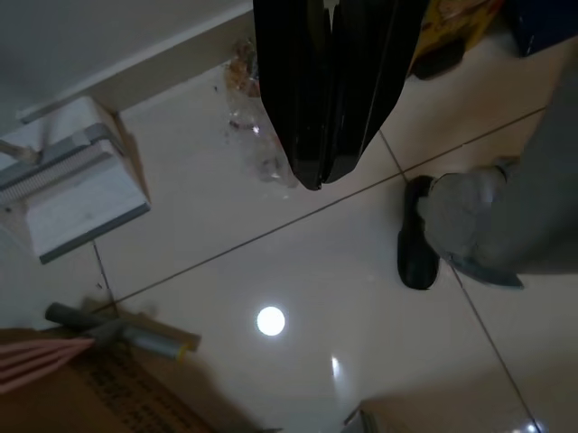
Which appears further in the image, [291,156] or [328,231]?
[328,231]

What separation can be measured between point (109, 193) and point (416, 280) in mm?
550

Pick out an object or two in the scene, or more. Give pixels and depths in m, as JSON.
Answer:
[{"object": "crushed plastic bottle", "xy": [253, 136], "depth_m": 0.651}]

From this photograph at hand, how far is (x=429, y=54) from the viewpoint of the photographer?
0.617m

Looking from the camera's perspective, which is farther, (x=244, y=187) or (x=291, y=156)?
(x=244, y=187)

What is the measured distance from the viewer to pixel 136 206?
660 mm

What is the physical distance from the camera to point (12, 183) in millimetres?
581

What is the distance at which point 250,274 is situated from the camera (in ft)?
2.100

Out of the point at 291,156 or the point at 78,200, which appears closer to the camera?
the point at 291,156

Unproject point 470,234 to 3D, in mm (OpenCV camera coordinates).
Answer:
(154, 19, 309)

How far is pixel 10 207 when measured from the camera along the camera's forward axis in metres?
0.625

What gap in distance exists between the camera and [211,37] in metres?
0.595

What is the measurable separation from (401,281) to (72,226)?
0.585 metres

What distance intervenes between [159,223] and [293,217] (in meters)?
0.239

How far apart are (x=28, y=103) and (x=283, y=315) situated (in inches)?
21.46

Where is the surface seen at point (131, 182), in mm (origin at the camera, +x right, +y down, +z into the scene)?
(-281, -53, 650)

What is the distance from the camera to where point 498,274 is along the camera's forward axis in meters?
0.314

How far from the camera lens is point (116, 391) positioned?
1.486 ft
